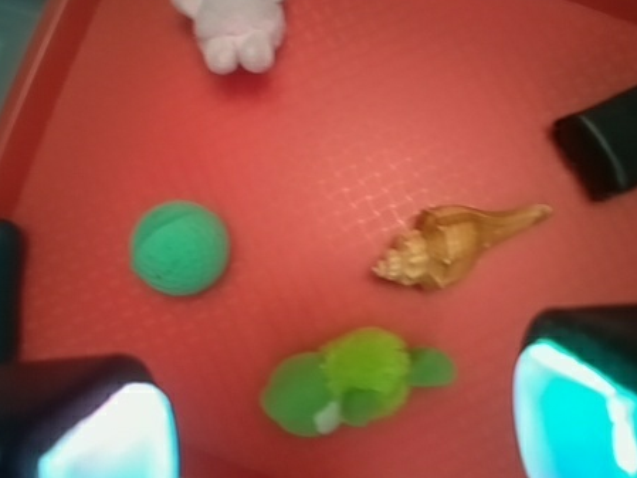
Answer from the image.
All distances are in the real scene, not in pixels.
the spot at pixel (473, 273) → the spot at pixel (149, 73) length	0.18 meters.
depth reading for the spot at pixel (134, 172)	0.23 meters.
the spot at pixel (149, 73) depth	0.23 meters.
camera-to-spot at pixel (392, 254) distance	0.19 meters.
